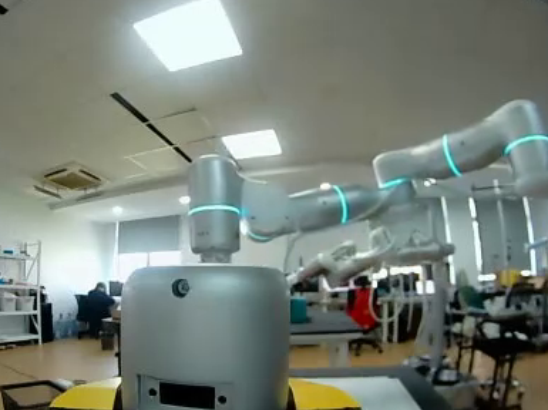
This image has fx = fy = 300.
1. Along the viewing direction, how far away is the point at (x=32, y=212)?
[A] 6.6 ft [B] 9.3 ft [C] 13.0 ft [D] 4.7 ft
C
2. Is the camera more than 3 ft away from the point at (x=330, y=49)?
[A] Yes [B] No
A
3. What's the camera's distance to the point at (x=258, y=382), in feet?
0.2 ft
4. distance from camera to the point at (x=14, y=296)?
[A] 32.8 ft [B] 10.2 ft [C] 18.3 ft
B
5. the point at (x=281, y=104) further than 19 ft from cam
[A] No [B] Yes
A
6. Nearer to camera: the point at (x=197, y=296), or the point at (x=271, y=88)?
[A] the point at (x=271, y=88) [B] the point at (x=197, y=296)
B
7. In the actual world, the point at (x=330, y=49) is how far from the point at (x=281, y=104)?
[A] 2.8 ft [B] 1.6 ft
A
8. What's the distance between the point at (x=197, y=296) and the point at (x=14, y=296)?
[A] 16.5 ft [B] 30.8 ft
A
